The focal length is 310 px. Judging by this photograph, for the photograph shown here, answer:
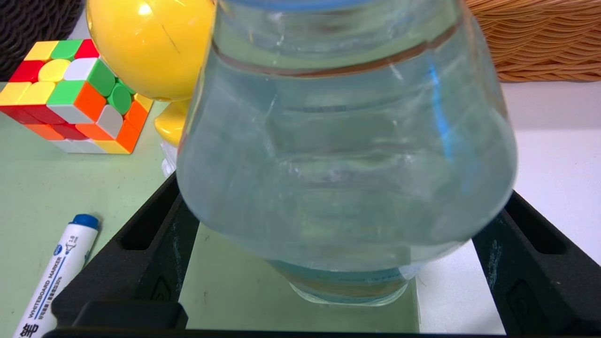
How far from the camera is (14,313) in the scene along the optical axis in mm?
170

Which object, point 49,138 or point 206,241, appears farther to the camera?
point 49,138

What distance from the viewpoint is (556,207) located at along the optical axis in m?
0.170

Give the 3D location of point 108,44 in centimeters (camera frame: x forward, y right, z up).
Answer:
(10.8, -6.9, 4.6)

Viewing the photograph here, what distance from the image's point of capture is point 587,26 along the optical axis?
0.153m

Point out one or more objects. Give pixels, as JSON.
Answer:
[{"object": "bottle", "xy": [342, 141]}]

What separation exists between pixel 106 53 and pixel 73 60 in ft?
0.346

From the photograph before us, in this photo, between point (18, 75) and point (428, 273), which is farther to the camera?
point (18, 75)

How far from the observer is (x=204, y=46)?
0.391 feet

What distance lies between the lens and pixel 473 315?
147 millimetres

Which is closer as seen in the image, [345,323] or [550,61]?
[345,323]

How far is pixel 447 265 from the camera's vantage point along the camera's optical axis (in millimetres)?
160

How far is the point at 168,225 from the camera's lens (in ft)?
0.282

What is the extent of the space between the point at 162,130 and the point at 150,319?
4.57 inches

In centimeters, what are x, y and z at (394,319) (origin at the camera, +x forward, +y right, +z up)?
(14.9, 4.5, -7.2)

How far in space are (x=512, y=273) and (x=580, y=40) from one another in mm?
159

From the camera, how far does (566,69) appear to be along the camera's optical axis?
0.635 ft

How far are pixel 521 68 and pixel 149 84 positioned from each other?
0.218 metres
